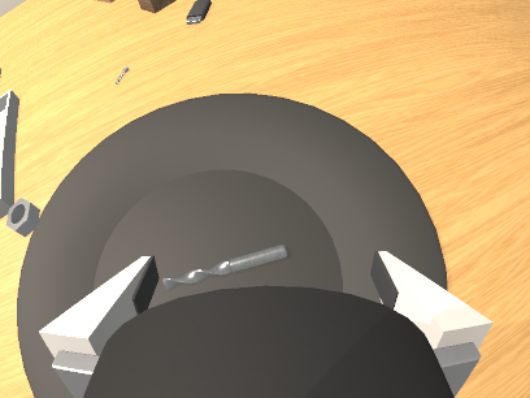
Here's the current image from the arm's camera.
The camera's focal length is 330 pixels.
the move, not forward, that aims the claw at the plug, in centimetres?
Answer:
Move 6.7 cm to the left and 12.6 cm up.
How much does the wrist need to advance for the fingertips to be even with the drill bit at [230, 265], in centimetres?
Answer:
4.8 cm in the pointing direction.
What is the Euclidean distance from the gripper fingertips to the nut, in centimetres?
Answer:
19.9 cm in a straight line.
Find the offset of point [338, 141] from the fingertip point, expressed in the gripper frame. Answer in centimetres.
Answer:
Move 4.8 cm to the right, 2.0 cm up and 10.3 cm forward.
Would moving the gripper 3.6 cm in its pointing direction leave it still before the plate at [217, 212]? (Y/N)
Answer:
Y.
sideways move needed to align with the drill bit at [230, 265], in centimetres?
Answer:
It comes to 1.8 cm to the left.
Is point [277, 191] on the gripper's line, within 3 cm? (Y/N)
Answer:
Y.
